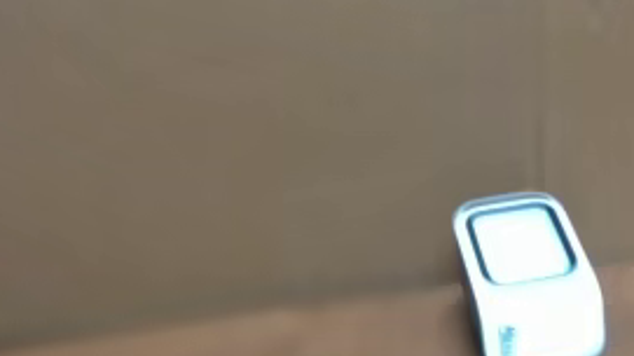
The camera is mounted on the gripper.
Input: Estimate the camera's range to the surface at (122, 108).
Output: 25.5 inches.
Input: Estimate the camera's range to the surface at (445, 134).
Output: 24.9 inches.
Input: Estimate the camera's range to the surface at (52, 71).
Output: 25.2 inches.
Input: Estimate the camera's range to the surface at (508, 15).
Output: 23.4 inches.
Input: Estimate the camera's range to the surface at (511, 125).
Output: 24.6 inches.
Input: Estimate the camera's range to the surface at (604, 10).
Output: 23.2 inches.
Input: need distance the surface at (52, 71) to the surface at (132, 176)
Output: 4.0 inches.
